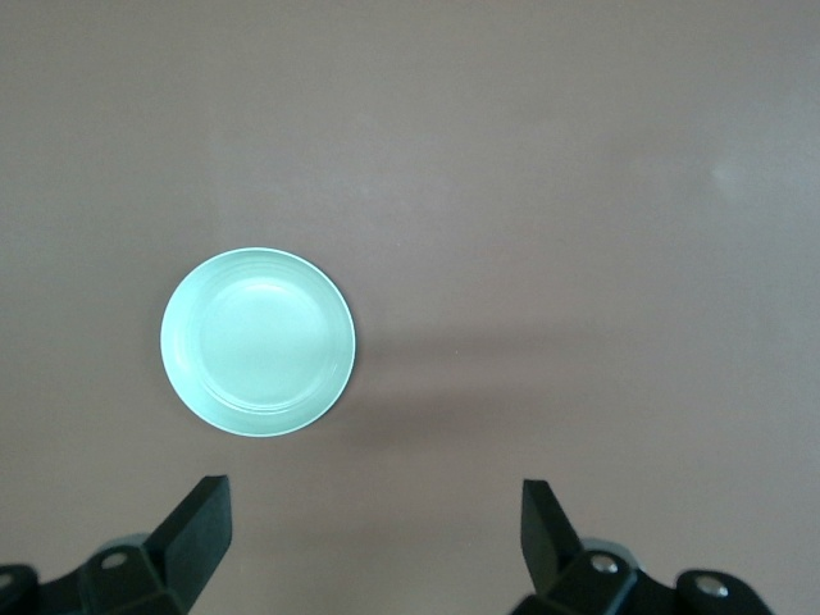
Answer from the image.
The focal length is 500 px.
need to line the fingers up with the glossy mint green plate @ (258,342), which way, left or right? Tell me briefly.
left

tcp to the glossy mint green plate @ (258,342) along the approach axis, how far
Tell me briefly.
Something like 36.9 cm.

